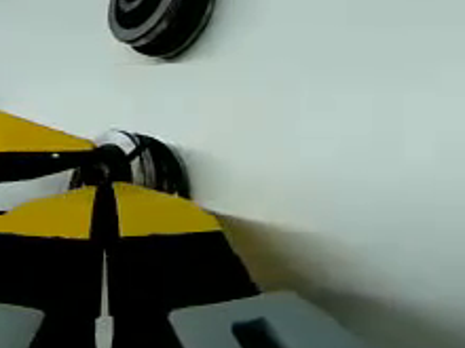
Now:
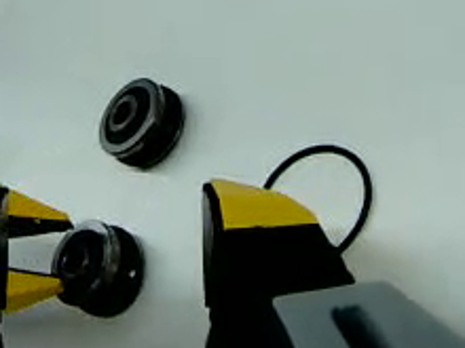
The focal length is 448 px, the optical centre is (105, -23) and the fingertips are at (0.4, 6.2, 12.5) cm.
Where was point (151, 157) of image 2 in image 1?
[178, 41]
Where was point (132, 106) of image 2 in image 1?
out of view
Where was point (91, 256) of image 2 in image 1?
[116, 176]
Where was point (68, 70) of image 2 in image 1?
out of view
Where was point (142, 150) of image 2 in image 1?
[166, 32]
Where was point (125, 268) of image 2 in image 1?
[164, 185]
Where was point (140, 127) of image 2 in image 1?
[160, 2]
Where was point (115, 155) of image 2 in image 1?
[131, 43]
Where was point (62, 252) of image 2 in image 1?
[78, 176]
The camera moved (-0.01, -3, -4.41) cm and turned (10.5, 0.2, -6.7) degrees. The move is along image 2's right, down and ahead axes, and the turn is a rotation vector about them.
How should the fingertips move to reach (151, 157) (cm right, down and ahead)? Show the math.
Same point in image 1: (178, 41)
Lens distortion: too large to triangulate
Depth ~ 19.3 cm
Right of the camera ~ 2.1 cm
Down from the camera ~ 8.2 cm
Offset = (right, down, depth) - fingertips = (2.1, 8.2, 19.3) - (0.4, 6.2, 12.5) = (1.7, 2.0, 6.8) cm
Would closing now pinch that exact spot? no
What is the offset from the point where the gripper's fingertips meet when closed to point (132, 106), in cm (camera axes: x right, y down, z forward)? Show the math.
Same point in image 1: out of view, so can't triangulate
Depth ~ 20.5 cm
Right of the camera ~ 1.2 cm
Down from the camera ~ 6.1 cm
Offset = (right, down, depth) - fingertips = (1.2, 6.1, 20.5) - (0.4, 6.2, 12.5) = (0.8, -0.1, 8.0) cm
Would closing now pinch that exact spot? no
